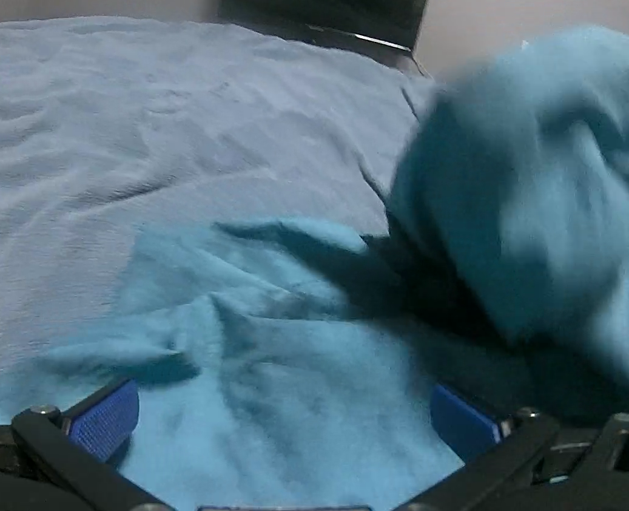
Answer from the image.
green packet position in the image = no green packet in view
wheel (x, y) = can't see any wheel
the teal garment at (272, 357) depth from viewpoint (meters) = 0.210
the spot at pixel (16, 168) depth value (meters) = 0.322
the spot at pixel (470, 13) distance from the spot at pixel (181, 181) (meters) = 1.758
